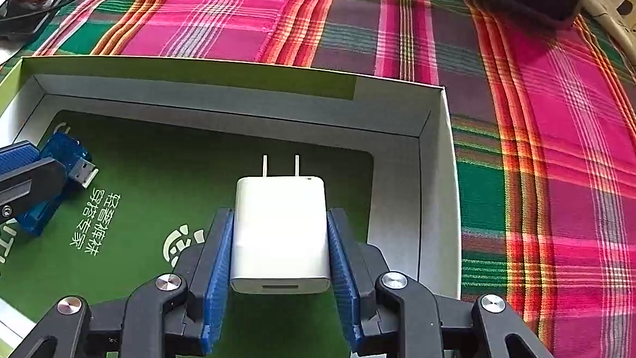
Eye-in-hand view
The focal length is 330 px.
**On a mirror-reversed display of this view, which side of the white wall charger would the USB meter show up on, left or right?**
Right.

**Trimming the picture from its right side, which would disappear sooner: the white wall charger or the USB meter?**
The white wall charger.

